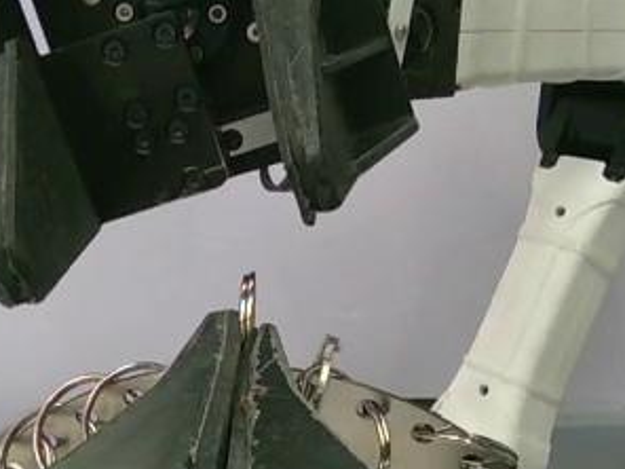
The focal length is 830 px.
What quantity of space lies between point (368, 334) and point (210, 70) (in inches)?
24.31

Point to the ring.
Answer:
[248,294]

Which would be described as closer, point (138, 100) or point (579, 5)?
point (138, 100)

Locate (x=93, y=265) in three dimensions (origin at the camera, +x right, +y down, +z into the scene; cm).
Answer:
(-21.1, 2.9, 79.2)

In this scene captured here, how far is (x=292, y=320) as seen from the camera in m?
0.814

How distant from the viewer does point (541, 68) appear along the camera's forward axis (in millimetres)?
430

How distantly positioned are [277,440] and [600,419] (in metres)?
0.800

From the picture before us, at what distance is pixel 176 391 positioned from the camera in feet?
0.343

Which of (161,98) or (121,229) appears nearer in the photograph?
(161,98)

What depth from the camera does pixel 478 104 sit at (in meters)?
0.755

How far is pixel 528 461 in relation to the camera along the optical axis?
1.629 ft

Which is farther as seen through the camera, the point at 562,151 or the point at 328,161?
the point at 562,151

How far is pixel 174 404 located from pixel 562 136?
44.4cm

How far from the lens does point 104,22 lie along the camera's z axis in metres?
0.227

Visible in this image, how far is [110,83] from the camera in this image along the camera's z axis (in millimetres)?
222

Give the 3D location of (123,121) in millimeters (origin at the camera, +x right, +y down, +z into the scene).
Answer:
(-52, -31, 226)

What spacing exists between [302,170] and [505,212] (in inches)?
25.08

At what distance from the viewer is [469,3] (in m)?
0.385
